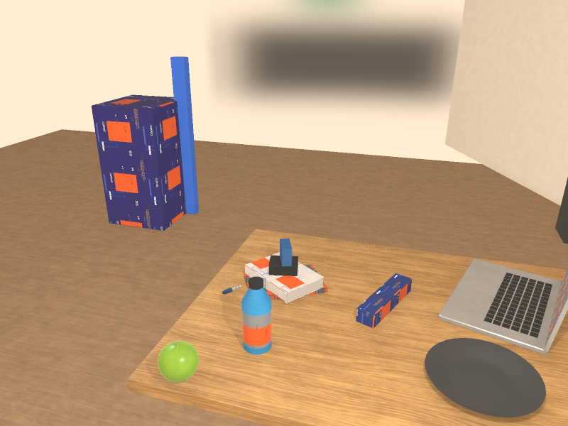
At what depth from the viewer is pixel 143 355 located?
220.2cm

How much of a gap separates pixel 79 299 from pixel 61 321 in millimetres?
198

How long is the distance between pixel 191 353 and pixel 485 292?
2.448 feet

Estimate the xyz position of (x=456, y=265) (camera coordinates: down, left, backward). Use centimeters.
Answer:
(14.8, -48.8, -134.2)

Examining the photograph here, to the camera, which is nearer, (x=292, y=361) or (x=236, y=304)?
(x=292, y=361)

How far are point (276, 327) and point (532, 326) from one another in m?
0.573

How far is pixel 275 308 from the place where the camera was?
3.740ft

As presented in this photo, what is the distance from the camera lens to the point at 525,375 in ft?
2.990

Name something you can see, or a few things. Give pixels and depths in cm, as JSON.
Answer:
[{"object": "box", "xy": [285, 252], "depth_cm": 117.4}, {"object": "laptop", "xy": [508, 304], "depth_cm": 113.6}, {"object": "book", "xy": [285, 283], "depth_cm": 117.0}]

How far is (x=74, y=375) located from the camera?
2075 millimetres

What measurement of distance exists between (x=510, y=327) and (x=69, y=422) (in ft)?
5.409

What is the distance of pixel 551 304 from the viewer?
1138 millimetres

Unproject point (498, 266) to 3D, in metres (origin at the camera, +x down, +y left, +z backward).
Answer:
(0.148, -0.595, -1.311)

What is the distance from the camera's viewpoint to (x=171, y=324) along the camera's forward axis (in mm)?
2425

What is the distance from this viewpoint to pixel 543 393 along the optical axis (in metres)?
0.854

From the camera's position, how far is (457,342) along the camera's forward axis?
99.1cm

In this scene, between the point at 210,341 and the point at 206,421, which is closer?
the point at 210,341

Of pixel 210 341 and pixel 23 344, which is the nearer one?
pixel 210 341
